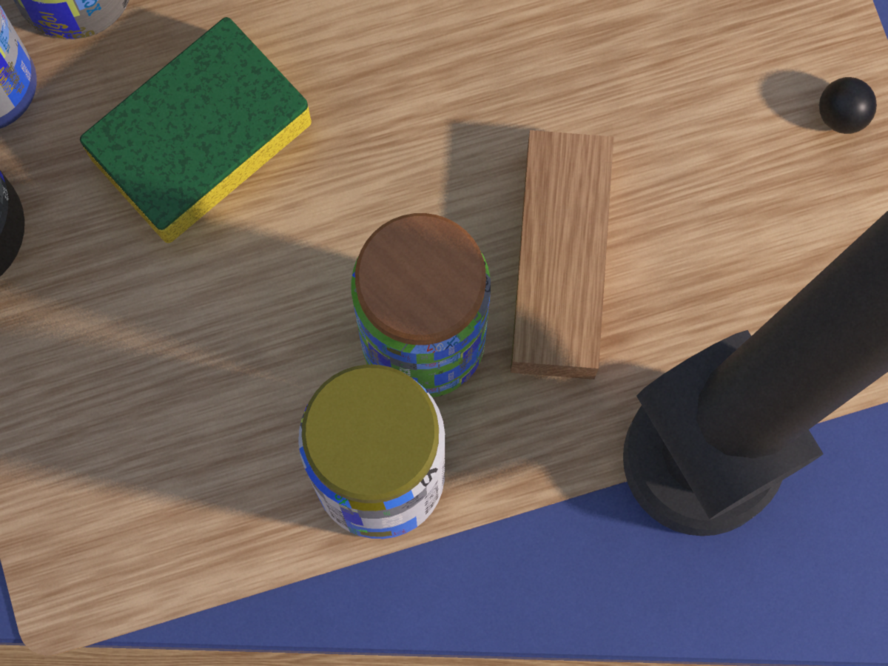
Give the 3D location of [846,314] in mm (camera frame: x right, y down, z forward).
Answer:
(150, -7, 707)

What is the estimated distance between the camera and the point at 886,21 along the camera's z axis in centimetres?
104.5

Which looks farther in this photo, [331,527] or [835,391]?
[331,527]

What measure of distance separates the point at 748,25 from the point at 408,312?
30.1cm

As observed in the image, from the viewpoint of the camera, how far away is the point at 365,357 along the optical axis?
3.223 feet

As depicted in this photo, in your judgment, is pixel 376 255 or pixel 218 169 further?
pixel 218 169

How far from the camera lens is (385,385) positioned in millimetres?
857

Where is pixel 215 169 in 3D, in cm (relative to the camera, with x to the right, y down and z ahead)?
(-11.9, -8.5, 98.9)

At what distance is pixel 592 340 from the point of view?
0.974 meters

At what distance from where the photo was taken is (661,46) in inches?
40.91

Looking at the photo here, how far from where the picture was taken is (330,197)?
102.0 cm

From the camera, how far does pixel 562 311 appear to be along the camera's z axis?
97.7cm

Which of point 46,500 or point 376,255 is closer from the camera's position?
point 376,255

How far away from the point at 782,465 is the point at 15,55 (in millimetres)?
446

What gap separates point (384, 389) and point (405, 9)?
27.7cm

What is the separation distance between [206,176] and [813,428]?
34.4cm

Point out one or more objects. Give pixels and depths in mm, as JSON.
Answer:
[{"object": "ball", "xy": [847, 105], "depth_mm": 1001}, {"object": "sponge", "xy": [197, 129], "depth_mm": 994}]

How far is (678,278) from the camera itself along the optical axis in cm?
101.1
